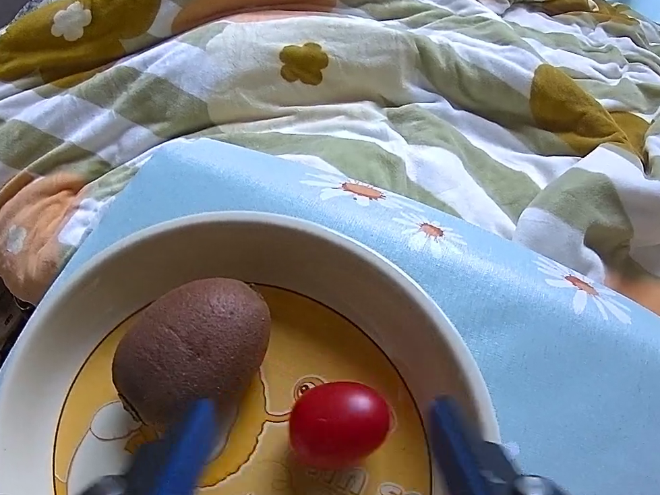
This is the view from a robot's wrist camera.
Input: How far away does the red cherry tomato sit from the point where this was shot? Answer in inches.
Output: Looks like 5.0in.
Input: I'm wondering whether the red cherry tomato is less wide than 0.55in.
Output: No.
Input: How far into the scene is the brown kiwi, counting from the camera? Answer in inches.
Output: It's 5.3in away.
